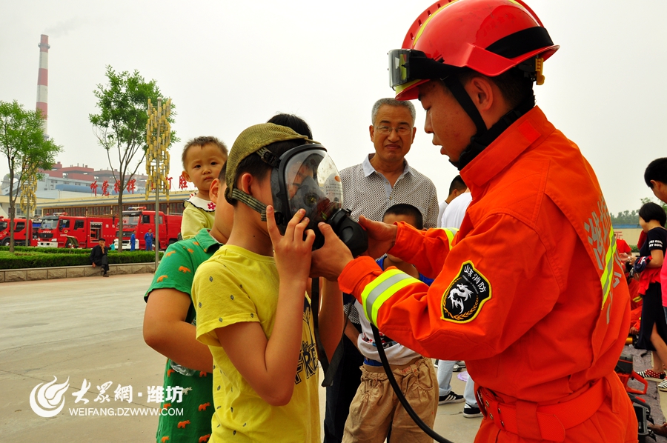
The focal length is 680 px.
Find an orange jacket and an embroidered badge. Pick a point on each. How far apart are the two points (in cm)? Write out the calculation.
Orange jacket: at (512, 274), depth: about 110.1 cm
Embroidered badge: at (465, 295), depth: about 111.5 cm
Difference in the image plane: about 8.1 cm
Depth difference = 111.5 - 110.1 = 1.4 cm
Total distance = sqrt(difference in the image plane^2 + depth difference^2) = sqrt(8.1^2 + 1.4^2) = 8.2 cm
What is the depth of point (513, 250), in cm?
110.7
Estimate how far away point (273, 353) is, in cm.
115.2
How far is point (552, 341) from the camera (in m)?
1.16
